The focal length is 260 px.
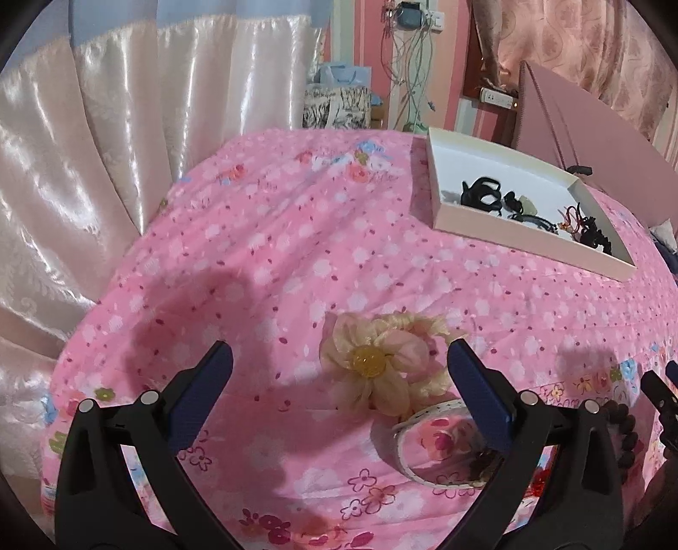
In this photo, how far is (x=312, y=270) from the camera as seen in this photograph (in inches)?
7.89

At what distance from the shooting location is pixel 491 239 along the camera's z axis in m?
0.234

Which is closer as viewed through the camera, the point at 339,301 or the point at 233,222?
the point at 339,301

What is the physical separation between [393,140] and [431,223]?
0.669 ft

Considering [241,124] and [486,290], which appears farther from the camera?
[241,124]

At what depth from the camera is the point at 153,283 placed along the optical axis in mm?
184

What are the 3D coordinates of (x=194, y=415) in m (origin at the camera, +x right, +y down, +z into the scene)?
(-0.048, 0.047, 0.068)

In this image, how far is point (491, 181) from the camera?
0.773ft

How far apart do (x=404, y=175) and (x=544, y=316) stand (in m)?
0.231

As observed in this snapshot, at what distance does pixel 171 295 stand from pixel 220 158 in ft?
0.868

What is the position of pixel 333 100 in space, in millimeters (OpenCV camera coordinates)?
(-15, -440, 558)

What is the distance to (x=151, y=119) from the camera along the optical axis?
0.673 feet

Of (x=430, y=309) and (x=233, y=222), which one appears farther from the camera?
(x=233, y=222)

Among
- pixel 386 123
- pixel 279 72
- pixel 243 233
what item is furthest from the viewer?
pixel 386 123

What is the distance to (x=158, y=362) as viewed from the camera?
0.142m

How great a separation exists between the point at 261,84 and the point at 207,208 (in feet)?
1.090

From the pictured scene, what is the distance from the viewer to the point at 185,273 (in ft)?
0.634

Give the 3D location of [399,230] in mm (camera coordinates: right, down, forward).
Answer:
(57, -42, 244)

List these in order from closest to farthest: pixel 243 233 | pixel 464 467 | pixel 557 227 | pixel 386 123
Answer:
pixel 464 467 < pixel 243 233 < pixel 557 227 < pixel 386 123

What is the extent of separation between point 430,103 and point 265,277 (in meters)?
1.031

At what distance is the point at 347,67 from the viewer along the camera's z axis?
739mm

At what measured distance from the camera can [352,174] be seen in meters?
0.297

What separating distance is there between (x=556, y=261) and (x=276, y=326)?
0.299m
